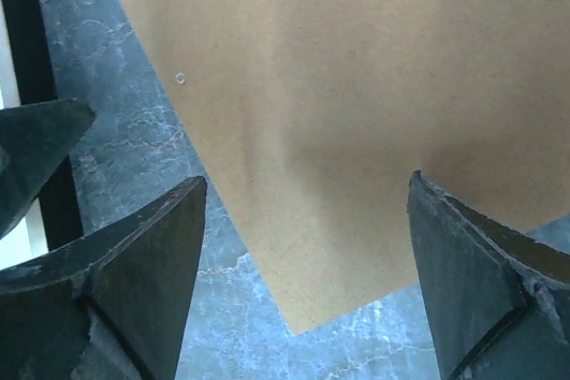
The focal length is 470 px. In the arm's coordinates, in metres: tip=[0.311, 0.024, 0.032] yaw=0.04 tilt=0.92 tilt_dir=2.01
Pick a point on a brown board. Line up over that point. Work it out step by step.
Brown board: pixel (463, 27)
Spot straight below the gripper: (337, 175)
Error right in the image: about 0.044 m
Error up in the image: about 0.050 m
Image right, in the arm's axes = (cos(yaw), sin(yaw)) = (cos(0.04), sin(0.04)) = (0.999, 0.040)
Image up, in the arm's axes = (-sin(yaw), cos(yaw)) = (-0.040, 0.999)
Move = error right * image right + error up * image up = 0.044 * (0.999, 0.040) + 0.050 * (-0.040, 0.999) = (0.042, 0.052) m
New position = tip + move = (0.311, 0.024) + (0.042, 0.052) = (0.353, 0.076) m
Length of the move = sqrt(0.042^2 + 0.052^2) = 0.067 m
Lined up to begin with (within 0.02 m)? 0.067 >= 0.02, so no
